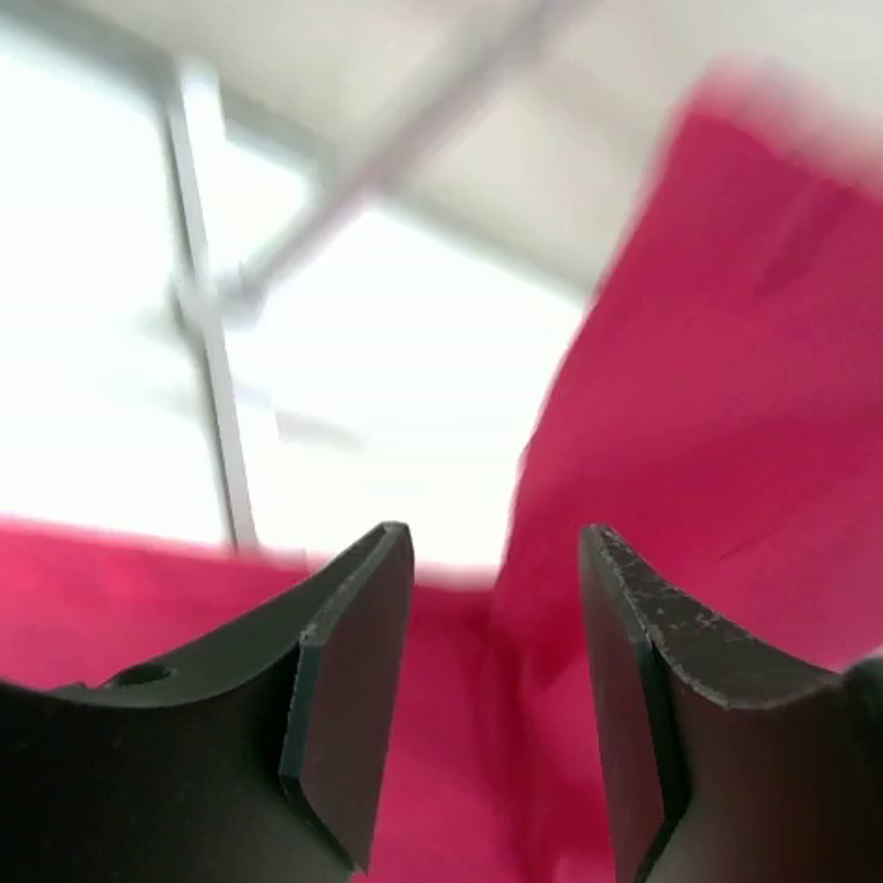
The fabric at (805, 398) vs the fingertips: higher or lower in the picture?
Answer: higher
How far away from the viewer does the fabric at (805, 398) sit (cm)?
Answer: 23.1 centimetres
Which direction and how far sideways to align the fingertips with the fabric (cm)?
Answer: right 9.7 centimetres
